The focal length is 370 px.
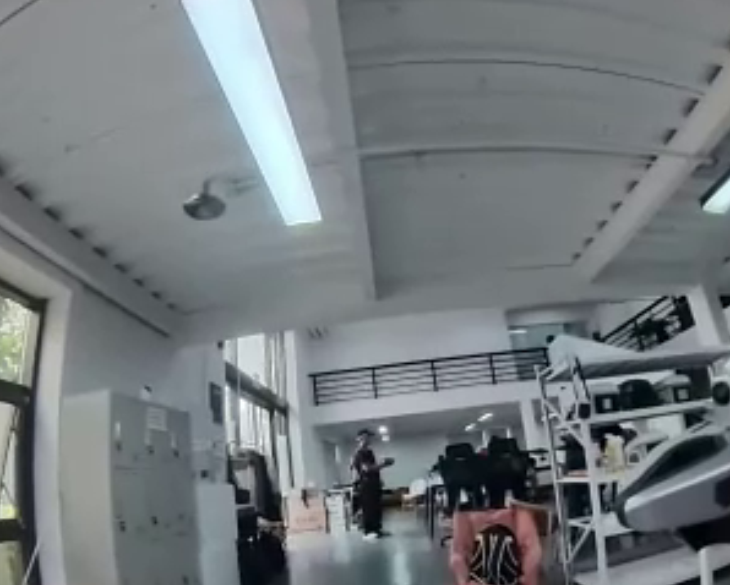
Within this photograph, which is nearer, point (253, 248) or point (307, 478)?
point (253, 248)

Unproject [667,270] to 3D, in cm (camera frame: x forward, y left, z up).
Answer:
(326.2, -305.6, 42.2)

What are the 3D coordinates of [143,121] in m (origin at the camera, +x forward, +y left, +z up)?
(1.708, 1.054, 0.889)

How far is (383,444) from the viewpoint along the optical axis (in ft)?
16.587

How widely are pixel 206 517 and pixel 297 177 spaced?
248.9cm

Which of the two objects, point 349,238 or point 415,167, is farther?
point 349,238

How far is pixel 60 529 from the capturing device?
1515 mm

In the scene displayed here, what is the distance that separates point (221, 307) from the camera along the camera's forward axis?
11.289 feet

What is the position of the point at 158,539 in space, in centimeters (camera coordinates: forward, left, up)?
(179.6, 135.0, -145.6)

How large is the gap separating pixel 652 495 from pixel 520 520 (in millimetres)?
2756

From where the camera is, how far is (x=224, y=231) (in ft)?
8.379

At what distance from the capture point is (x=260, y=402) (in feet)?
14.937

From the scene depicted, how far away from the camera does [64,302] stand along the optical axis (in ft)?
7.398

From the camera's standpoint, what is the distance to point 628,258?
3253 millimetres

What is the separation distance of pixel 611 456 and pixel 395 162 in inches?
96.01

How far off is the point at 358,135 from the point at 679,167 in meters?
1.912

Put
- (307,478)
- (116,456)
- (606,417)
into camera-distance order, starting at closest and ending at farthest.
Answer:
(116,456) < (606,417) < (307,478)

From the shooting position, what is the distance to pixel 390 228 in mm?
2786

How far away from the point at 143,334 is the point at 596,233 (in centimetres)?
396.1

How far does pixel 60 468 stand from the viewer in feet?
5.565

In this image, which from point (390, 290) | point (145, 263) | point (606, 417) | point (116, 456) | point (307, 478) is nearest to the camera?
point (116, 456)

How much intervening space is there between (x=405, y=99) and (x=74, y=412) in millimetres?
2521
